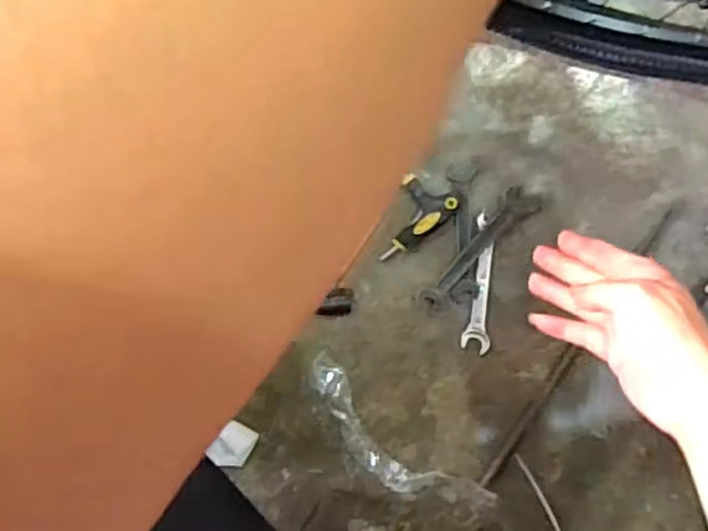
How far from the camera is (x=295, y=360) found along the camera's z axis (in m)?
0.754

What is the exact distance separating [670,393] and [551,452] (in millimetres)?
307

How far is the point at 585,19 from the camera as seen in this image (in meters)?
0.670

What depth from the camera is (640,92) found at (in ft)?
2.366

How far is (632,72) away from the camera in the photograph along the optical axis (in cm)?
71.0

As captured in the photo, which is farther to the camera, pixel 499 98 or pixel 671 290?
pixel 499 98

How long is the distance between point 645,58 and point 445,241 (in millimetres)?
254

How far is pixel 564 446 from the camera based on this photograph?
28.62 inches

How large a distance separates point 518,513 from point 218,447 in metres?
0.314

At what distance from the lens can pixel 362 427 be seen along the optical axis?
744mm

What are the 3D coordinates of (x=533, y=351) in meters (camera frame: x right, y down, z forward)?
(0.182, 0.088, 0.732)

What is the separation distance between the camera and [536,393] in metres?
0.734

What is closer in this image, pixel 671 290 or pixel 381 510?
pixel 671 290

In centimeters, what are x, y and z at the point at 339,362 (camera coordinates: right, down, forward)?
(-1.6, 10.2, 74.7)

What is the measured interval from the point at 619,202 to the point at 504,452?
0.279m

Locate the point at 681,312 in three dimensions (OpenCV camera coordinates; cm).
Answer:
(19.9, 2.8, 44.3)

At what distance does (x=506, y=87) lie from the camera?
2.418ft

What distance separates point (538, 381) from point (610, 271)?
0.805 feet

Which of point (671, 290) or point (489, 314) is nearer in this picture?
point (671, 290)

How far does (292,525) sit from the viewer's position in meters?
0.757

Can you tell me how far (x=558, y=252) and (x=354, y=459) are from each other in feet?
1.059
